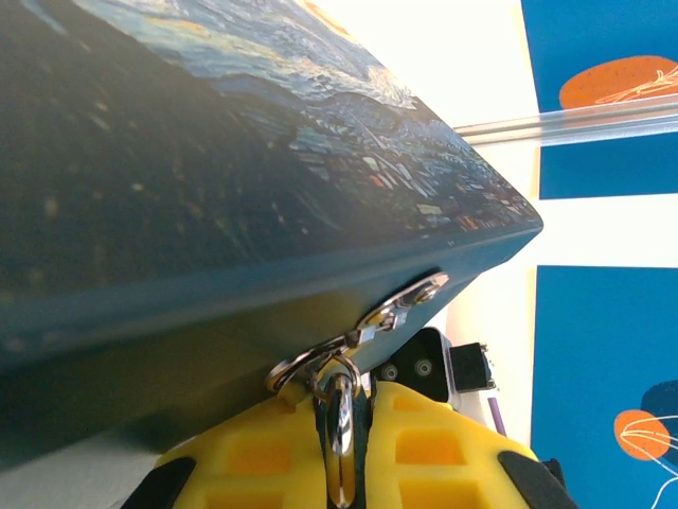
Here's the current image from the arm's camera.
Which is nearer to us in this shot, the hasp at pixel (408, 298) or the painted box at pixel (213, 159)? The painted box
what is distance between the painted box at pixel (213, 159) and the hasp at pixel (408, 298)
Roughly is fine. Approx. 44 mm
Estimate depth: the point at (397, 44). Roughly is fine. Approx. 487 mm
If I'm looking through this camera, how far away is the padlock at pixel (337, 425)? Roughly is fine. Approx. 67 mm
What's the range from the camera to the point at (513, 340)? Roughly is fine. Approx. 655 mm
